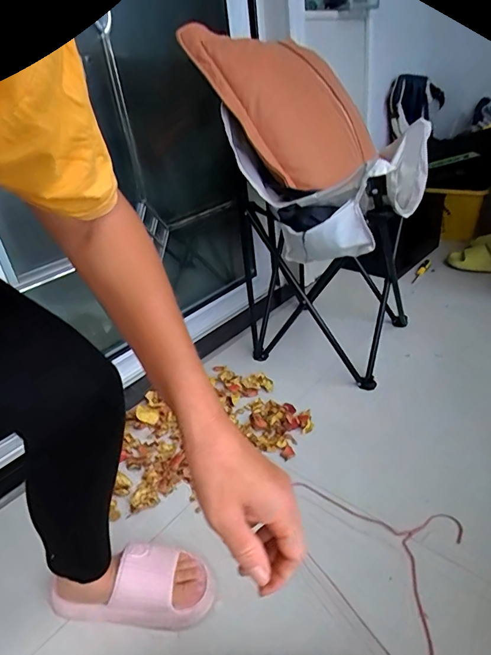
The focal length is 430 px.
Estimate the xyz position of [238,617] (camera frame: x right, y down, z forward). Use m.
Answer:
(-0.012, 0.473, 0.699)

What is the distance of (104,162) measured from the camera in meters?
0.343

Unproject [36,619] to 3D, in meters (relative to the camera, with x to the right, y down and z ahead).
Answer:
(-0.339, 0.475, 0.696)

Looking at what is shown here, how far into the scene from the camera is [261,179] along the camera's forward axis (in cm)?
90.3

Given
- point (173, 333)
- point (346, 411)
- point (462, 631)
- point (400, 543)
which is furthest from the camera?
point (346, 411)

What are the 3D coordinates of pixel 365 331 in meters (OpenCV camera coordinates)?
(0.396, 0.013, 1.417)

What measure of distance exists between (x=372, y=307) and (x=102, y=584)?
3.443ft

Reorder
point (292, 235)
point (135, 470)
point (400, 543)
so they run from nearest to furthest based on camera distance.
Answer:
1. point (400, 543)
2. point (292, 235)
3. point (135, 470)

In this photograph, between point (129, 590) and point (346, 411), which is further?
point (346, 411)

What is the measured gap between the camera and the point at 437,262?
1.771m

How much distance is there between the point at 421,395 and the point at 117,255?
39.99 inches

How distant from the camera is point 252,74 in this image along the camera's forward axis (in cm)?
88.9

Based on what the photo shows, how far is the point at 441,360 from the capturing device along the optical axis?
3.892ft

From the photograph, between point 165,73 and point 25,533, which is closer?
point 25,533

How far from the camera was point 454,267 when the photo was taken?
1680 millimetres

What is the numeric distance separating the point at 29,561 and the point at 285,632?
0.450 metres

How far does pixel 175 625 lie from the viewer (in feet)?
2.130

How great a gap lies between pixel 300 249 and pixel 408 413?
58.4 cm

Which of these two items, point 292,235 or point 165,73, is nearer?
point 292,235

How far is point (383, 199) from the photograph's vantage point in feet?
2.763

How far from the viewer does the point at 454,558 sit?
72.1cm

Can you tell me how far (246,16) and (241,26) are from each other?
0.098ft

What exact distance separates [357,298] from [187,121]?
0.778 m
